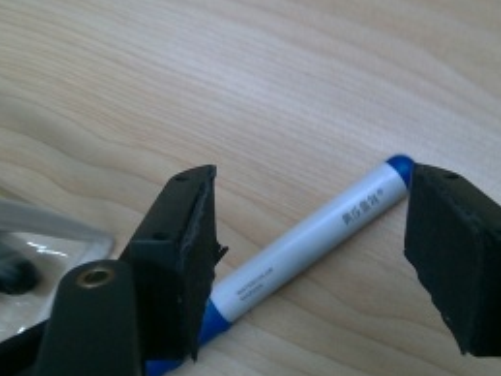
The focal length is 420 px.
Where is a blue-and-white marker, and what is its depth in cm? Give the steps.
Position in the image: (312, 233)
Endpoints: (291, 231), (313, 261)
Size in the image = √((313 - 291)² + (261 - 231)²) = 37 px
Physical size ≈ 1.4 cm
Distance from the camera = focal length × physical size / size in the image = 420 × 1.4 / 37 = 15.9 cm
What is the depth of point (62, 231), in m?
0.151
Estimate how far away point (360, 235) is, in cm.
16.3
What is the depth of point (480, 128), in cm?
17.1
